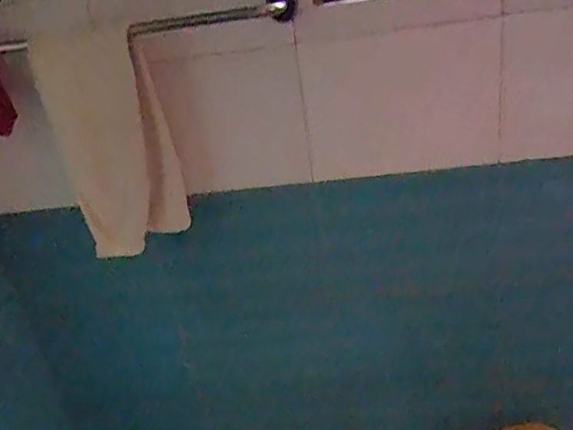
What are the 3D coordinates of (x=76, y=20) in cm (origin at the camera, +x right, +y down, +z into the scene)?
(-31.9, -29.5, 84.2)

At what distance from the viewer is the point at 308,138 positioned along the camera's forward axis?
1021 mm

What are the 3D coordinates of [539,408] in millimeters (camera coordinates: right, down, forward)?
(519, 396, 1137)

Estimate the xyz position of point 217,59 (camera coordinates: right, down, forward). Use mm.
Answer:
(-125, -283, 1010)

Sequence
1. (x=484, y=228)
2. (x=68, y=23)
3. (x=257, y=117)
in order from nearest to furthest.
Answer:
1. (x=68, y=23)
2. (x=484, y=228)
3. (x=257, y=117)

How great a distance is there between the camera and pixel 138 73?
0.871 meters

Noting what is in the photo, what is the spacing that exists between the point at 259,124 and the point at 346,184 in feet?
0.678

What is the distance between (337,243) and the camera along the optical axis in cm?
104.7

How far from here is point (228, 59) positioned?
1.003 meters

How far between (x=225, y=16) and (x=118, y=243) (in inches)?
17.26

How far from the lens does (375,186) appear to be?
3.256 ft

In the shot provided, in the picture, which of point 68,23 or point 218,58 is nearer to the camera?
point 68,23

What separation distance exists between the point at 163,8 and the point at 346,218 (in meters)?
0.501

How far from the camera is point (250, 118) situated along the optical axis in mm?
1068

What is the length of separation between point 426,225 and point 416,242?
48 mm

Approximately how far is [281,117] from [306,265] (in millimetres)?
287

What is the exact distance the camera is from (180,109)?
1.109 metres

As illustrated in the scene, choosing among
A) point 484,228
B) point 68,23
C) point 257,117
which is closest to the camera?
point 68,23

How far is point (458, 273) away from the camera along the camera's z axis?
106.8 centimetres

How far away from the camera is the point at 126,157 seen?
0.939 m

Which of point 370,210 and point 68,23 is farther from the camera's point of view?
point 370,210

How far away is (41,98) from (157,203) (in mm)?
252
